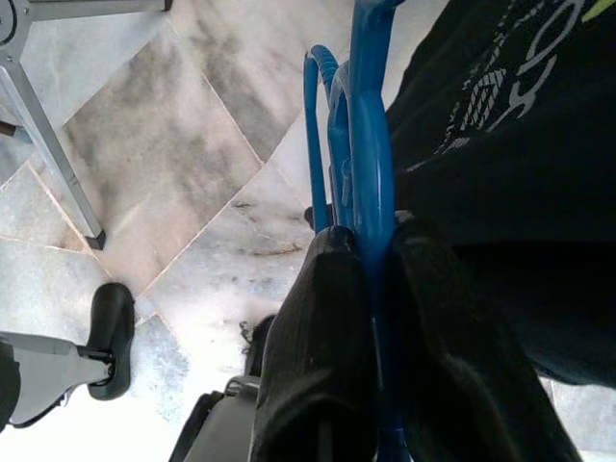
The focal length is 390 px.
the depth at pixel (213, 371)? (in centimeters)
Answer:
67.6
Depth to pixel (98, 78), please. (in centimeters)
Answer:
69.8
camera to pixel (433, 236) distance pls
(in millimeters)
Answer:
73
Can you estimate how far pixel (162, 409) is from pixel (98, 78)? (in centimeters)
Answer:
59.5
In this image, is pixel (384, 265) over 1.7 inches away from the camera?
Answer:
yes
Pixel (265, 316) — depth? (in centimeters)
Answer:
68.0
